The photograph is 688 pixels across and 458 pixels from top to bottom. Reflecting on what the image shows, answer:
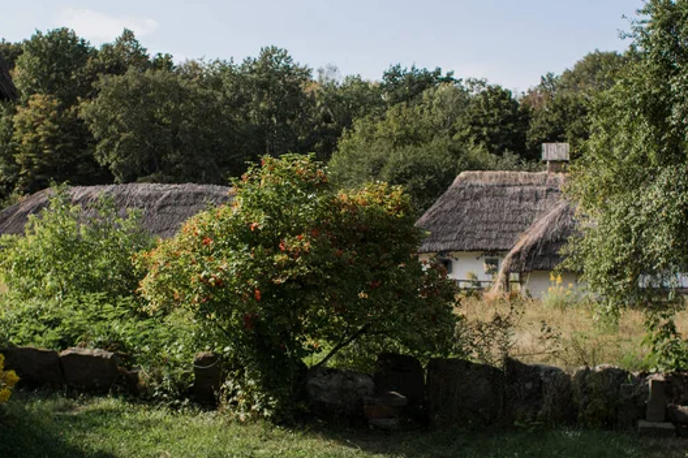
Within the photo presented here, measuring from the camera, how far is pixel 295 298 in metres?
9.20

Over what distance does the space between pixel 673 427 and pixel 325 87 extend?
47655 millimetres

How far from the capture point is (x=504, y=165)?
136 feet

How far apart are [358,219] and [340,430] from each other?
2.40 meters

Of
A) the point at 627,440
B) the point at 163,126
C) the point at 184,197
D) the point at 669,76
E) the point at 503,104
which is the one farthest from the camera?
the point at 503,104

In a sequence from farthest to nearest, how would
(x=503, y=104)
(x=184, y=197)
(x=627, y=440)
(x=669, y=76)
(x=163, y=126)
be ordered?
(x=503, y=104) > (x=163, y=126) > (x=184, y=197) > (x=669, y=76) > (x=627, y=440)

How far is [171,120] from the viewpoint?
39.2 m

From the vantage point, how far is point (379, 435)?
29.7 ft

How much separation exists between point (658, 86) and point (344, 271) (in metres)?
4.39

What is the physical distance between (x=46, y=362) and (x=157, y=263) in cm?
218

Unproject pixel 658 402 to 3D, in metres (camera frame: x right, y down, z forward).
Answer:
(3.33, 1.84, 8.70)

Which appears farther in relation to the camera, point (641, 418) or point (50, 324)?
point (50, 324)

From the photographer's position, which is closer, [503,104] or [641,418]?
[641,418]

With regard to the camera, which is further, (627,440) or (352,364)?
(352,364)

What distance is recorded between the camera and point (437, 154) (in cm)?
3703

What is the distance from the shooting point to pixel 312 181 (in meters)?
9.55

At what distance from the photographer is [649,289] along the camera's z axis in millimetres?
10633

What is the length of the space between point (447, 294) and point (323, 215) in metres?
1.71

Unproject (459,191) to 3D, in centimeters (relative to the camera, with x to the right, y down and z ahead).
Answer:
(420, -135, 2988)

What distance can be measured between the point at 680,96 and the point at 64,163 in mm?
36783

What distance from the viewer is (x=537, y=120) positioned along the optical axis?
45.5 meters

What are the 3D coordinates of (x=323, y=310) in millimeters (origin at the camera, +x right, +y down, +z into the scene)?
(-233, 938, 9454)

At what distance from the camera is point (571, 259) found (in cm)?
1238
